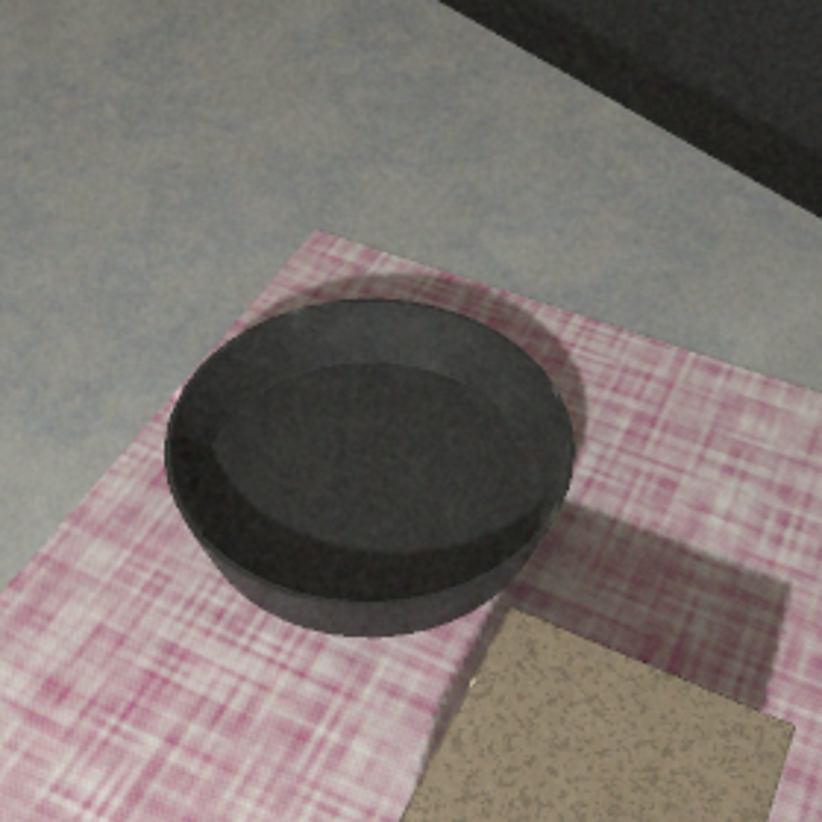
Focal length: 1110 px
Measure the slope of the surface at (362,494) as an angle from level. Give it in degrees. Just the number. 0
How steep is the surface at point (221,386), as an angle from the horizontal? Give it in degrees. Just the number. 77
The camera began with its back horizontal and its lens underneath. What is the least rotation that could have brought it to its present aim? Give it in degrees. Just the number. 43
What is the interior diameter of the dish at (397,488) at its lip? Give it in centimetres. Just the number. 11
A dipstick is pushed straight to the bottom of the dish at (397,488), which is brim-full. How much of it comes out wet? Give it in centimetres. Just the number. 2
